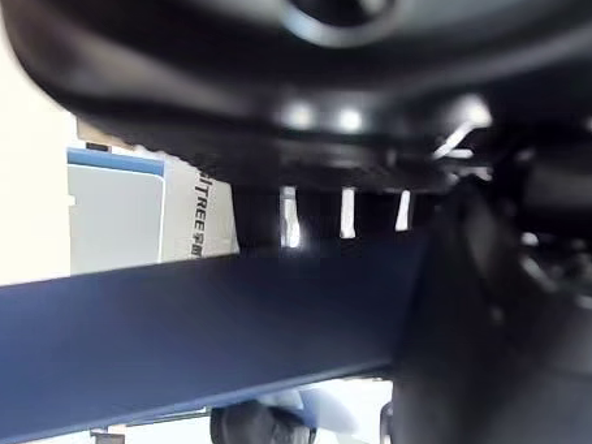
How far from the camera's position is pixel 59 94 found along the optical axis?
0.057 metres

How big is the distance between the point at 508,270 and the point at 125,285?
7.5 cm

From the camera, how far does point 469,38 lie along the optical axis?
45 millimetres

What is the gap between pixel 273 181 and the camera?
76 mm

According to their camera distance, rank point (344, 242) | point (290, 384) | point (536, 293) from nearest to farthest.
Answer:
point (536, 293), point (290, 384), point (344, 242)

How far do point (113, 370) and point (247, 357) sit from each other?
0.025 metres

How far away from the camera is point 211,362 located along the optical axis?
7.3 cm

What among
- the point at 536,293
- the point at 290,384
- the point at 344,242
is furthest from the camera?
the point at 344,242

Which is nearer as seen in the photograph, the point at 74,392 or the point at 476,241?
the point at 476,241

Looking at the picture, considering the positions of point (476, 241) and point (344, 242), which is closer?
point (476, 241)

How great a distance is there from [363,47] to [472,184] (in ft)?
0.079

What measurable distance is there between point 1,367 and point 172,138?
2.26 inches

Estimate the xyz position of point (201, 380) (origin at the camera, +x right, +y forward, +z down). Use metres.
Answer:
(-0.018, 0.071, 0.030)

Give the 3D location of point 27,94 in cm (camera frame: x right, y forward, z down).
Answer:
(-24.4, 40.5, -11.4)

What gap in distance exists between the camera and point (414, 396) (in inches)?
2.34

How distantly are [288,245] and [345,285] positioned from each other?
1.39 inches

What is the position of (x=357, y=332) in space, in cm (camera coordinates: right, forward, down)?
(1.3, 7.9, 2.3)

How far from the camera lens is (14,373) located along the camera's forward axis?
0.076m

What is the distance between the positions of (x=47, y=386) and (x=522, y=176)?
3.43 inches

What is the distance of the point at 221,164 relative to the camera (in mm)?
69

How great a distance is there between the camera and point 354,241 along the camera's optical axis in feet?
0.313

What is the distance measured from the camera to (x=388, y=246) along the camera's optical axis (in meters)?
0.093
